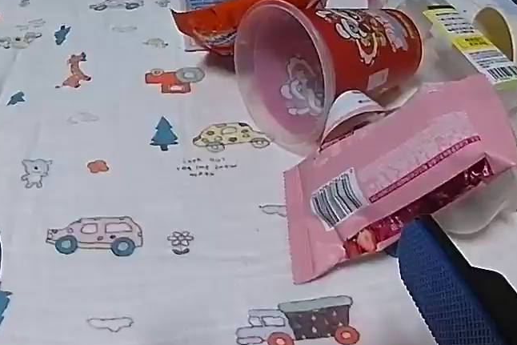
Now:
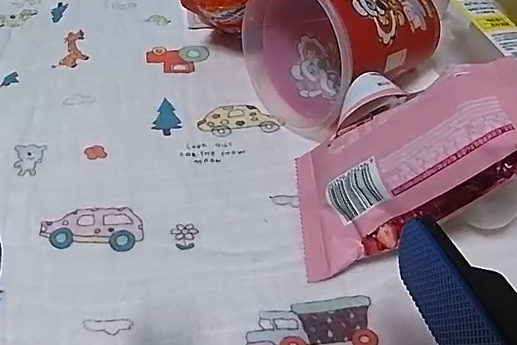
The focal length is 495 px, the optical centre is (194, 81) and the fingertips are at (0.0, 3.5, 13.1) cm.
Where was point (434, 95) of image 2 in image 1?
[410, 111]
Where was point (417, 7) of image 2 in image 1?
[399, 29]
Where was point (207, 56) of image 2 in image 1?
[202, 77]
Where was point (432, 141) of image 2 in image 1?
[406, 153]
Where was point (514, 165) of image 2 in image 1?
[481, 173]
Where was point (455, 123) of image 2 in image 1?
[427, 136]
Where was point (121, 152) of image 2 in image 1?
[122, 166]
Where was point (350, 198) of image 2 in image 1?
[332, 206]
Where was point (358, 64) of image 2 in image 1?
[341, 83]
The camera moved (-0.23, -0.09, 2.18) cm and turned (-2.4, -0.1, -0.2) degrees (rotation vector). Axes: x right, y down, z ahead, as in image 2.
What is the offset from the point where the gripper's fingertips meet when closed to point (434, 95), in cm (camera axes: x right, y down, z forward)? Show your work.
Match in image 1: (410, 111)
Lens distortion: too large to triangulate
Estimated depth: about 19.3 cm
Right of the camera: about 10.3 cm
Down from the camera: about 0.6 cm
From the fingertips = (right, down, depth) - fingertips = (10.3, 0.6, 19.3) - (0.0, 3.5, 13.1) = (10.3, -2.9, 6.2) cm
Between the fingers? no
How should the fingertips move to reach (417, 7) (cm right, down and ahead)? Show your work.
Match in image 1: (399, 29)
Lens distortion: too large to triangulate
Estimated depth: about 28.6 cm
Right of the camera: about 14.0 cm
Down from the camera: about -4.7 cm
From the fingertips = (right, down, depth) - fingertips = (14.0, -4.7, 28.6) - (0.0, 3.5, 13.1) = (14.0, -8.2, 15.5) cm
Between the fingers? no
